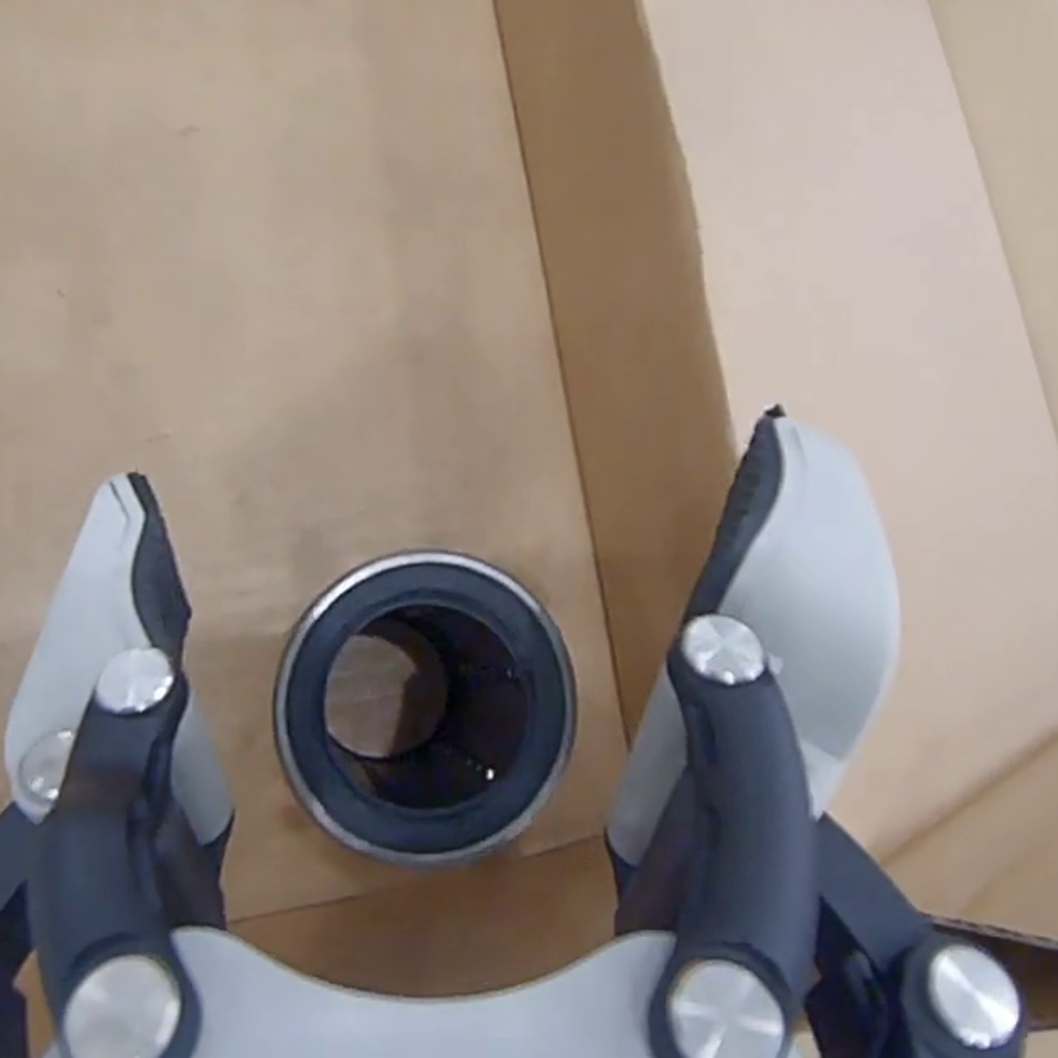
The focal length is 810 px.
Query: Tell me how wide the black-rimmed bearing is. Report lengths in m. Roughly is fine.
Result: Roughly 0.05 m.
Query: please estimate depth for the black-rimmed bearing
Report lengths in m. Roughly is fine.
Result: Roughly 0.14 m.
